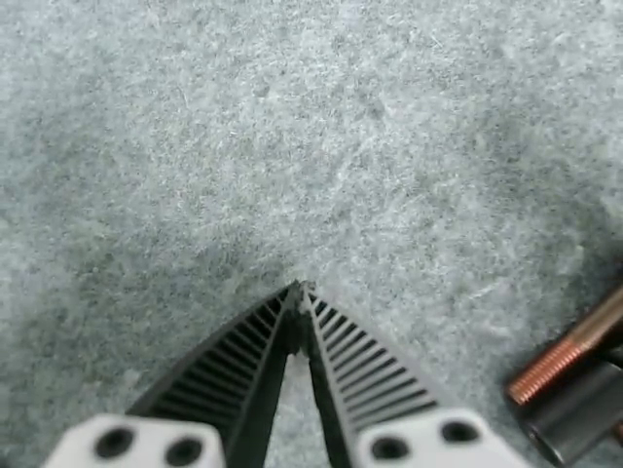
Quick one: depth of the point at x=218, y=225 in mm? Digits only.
173

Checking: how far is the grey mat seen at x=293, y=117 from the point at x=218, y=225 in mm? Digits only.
57

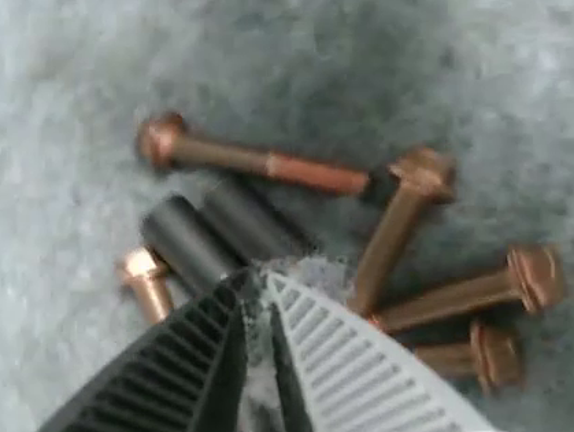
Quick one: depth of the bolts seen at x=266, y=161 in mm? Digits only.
178

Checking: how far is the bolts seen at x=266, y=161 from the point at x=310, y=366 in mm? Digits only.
88

